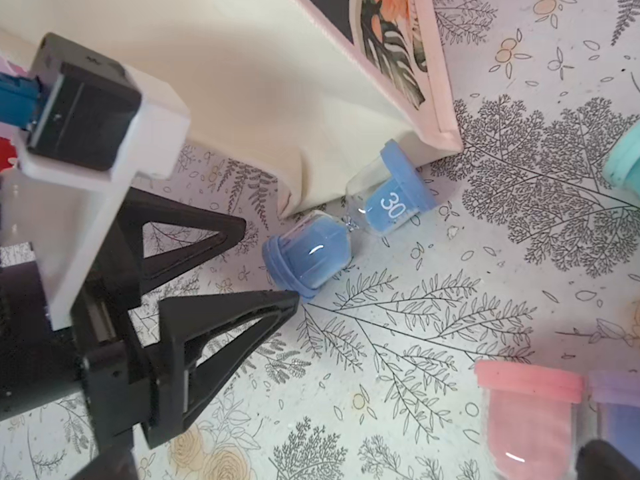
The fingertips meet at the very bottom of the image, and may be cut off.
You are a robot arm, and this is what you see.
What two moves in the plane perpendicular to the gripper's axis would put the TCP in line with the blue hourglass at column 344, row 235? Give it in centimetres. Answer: left 0.7 cm and down 3.9 cm
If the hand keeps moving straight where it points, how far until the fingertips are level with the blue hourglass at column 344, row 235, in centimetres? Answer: 17.0 cm
